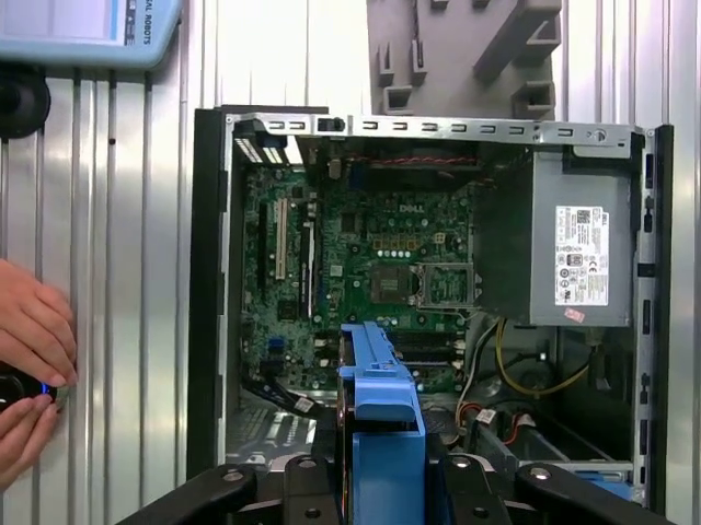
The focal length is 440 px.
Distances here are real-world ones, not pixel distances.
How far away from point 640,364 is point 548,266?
0.333 ft

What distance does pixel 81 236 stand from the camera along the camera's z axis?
48.7cm

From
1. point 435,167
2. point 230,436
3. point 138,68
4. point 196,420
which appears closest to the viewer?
point 196,420

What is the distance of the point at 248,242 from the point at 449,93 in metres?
0.28

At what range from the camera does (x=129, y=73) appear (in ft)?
1.61

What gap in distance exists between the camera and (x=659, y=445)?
1.069ft

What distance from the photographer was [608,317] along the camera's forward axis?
0.34m

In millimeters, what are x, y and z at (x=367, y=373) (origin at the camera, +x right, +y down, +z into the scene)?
(7, 35, 145)

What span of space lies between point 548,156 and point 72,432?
1.842 feet

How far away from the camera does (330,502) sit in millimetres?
94

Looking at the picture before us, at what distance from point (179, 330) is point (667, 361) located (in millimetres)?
463

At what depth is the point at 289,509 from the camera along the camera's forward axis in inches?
3.56

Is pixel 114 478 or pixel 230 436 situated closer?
pixel 230 436

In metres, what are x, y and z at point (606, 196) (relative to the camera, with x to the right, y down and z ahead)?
(0.203, -0.056, 0.338)

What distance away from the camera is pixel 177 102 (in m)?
0.49

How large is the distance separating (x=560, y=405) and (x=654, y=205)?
0.23 metres

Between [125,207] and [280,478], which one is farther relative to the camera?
[125,207]

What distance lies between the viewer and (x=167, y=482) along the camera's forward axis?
487mm

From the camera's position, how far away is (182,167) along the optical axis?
49.1cm

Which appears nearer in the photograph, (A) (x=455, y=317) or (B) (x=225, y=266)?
(B) (x=225, y=266)

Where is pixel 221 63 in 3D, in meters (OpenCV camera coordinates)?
(-0.144, -0.233, 0.493)

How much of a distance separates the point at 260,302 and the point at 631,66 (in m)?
0.51

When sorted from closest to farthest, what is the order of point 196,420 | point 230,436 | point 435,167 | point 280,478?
point 280,478, point 196,420, point 435,167, point 230,436
